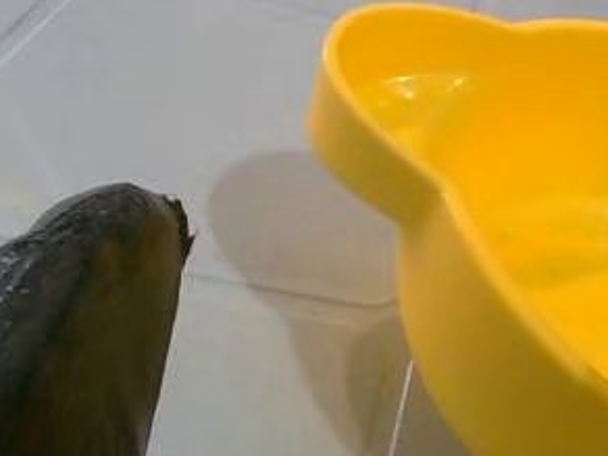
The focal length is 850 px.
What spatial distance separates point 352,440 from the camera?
0.506 feet

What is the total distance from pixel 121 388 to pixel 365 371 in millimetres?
86

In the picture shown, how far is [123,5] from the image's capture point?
224 mm

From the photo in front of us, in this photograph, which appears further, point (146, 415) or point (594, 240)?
point (594, 240)

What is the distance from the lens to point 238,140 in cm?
19.9

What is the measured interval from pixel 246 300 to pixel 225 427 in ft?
0.090

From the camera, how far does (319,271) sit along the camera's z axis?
0.179m

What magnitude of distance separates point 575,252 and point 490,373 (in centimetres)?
8.0

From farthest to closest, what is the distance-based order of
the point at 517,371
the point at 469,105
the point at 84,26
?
the point at 84,26
the point at 469,105
the point at 517,371

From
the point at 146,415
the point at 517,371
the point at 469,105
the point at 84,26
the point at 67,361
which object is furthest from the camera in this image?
the point at 84,26

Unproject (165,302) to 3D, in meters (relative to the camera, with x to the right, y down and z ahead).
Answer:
(-0.015, 0.008, 0.099)

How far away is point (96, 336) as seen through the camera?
78mm

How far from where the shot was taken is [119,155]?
0.620ft

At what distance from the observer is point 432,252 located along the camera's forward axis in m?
0.127

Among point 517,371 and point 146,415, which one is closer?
point 146,415

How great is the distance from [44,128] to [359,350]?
83mm

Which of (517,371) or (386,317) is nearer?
(517,371)

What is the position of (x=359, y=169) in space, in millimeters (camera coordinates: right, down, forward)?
(9, -9, 132)

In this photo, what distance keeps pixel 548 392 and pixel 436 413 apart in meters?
0.053

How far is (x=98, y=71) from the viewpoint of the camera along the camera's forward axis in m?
0.205

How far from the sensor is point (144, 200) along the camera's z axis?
0.309 ft

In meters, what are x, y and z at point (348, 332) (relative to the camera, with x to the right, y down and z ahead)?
(0.009, 0.021, 0.170)

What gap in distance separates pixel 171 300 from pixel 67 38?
0.129 m
